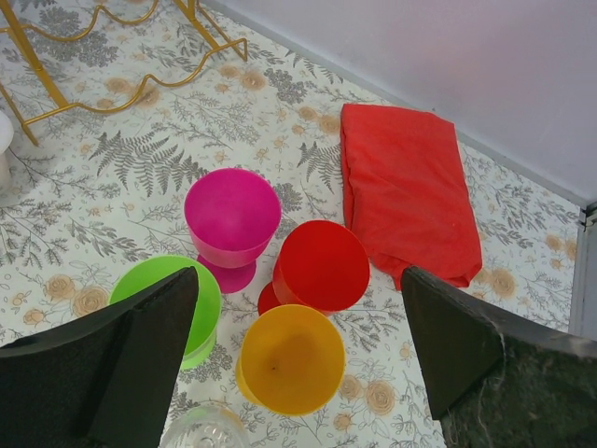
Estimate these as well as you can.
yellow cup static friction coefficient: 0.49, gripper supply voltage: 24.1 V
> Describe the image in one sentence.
Pink, red, green and yellow plastic cups and a clear one sit on a floral-patterned surface between two dark gripper fingers, with a folded red cloth and a gold wire rack behind them.
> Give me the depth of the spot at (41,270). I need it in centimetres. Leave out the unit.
42.0
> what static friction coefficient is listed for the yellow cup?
The yellow cup's static friction coefficient is listed as 0.49.
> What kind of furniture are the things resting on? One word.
Table
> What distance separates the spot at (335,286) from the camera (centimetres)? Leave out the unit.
34.3
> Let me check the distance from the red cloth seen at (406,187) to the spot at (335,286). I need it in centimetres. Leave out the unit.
25.8
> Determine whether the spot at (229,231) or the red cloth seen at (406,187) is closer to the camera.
spot at (229,231)
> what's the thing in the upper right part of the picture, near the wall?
a folded red cloth
